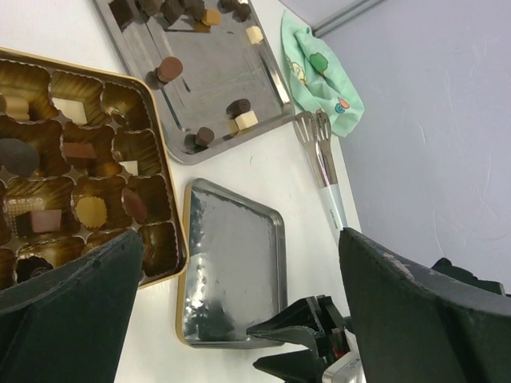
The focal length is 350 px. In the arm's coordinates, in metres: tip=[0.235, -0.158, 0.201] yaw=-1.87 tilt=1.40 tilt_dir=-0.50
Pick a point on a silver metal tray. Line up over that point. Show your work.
Silver metal tray: pixel (232, 281)
Where the gripper would land: (54, 286)
Error right in the picture ≈ 0.202 m
Error up in the picture ≈ 0.030 m
Picture right, in the arm's axes = (cos(yaw), sin(yaw)) = (cos(-1.87), sin(-1.87)) = (-0.295, -0.956)
Picture up, in the arm's axes = (-sin(yaw), cos(yaw)) = (0.956, -0.295)
Move = error right × picture right + error up × picture up = 0.202 × (-0.295, -0.956) + 0.030 × (0.956, -0.295) = (-0.031, -0.202) m
Goal = tip + move = (0.235, -0.158) + (-0.031, -0.202) = (0.204, -0.360) m
Distance to move = √((-0.031)² + (-0.202)²) = 0.204 m
Lined up before moving (within 0.02 m)? 0.204 ≥ 0.02, so no
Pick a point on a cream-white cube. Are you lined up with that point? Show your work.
Cream-white cube: pixel (247, 120)
Where the gripper would land: (54, 286)
Error right in the picture ≈ 0.210 m
Error up in the picture ≈ 0.262 m
Picture right, in the arm's axes = (cos(yaw), sin(yaw)) = (cos(-1.87), sin(-1.87)) = (-0.295, -0.956)
Picture up, in the arm's axes = (-sin(yaw), cos(yaw)) = (0.956, -0.295)
Move = error right × picture right + error up × picture up = 0.210 × (-0.295, -0.956) + 0.262 × (0.956, -0.295) = (0.189, -0.278) m
Goal = tip + move = (0.235, -0.158) + (0.189, -0.278) = (0.424, -0.436) m
Distance to move = √(0.189² + (-0.278)²) = 0.336 m
Lined up (within 0.02 m)? 0.336 ≥ 0.02, so no
